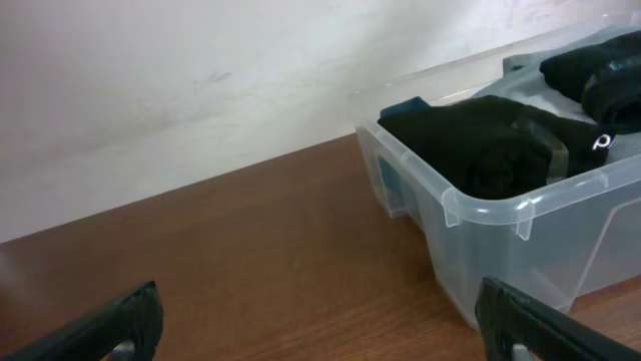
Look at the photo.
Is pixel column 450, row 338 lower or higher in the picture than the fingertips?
lower
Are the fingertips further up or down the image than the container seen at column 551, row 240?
down
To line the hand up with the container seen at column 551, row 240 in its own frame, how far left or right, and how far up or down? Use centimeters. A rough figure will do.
14 centimeters to the right, 5 centimeters down
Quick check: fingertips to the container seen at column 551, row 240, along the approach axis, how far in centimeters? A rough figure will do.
9 centimeters
